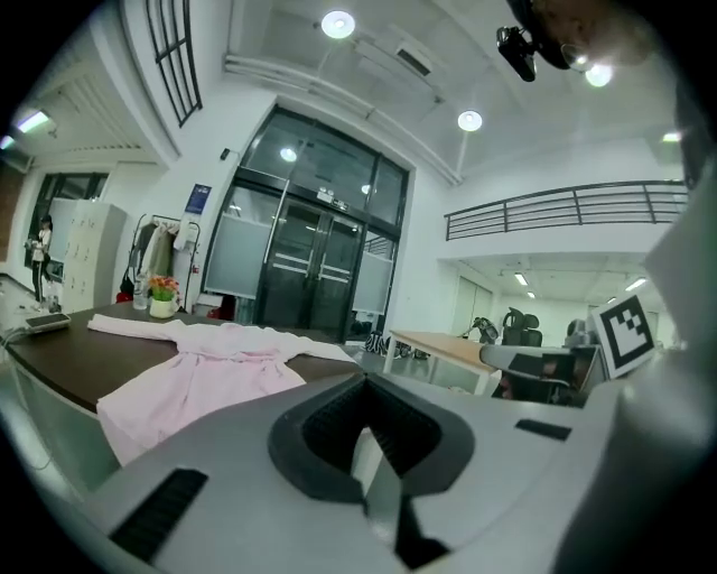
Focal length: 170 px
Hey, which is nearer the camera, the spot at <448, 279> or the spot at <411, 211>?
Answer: the spot at <411, 211>
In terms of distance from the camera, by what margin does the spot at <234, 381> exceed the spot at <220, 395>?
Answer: 0.06m
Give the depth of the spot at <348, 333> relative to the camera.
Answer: 3.33m
